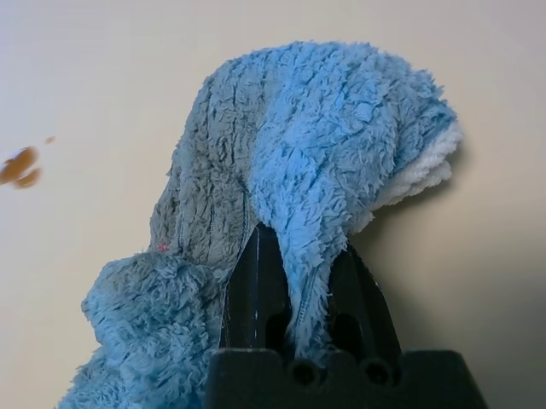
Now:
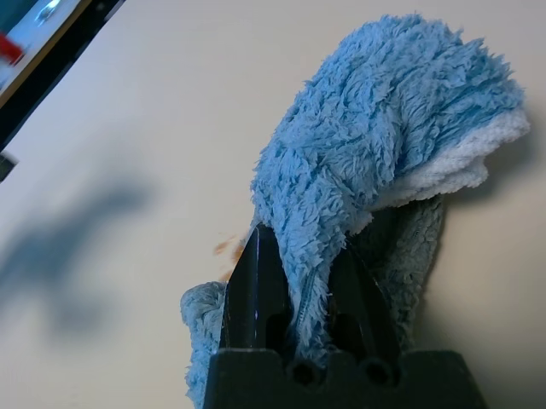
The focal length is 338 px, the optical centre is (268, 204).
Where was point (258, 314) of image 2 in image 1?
on the gripper
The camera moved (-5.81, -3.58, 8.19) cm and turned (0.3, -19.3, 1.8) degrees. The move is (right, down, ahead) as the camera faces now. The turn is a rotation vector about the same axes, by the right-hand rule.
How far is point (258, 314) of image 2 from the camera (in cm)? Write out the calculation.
In image 1: it moves with the camera, so can't triangulate
Depth: about 7.5 cm
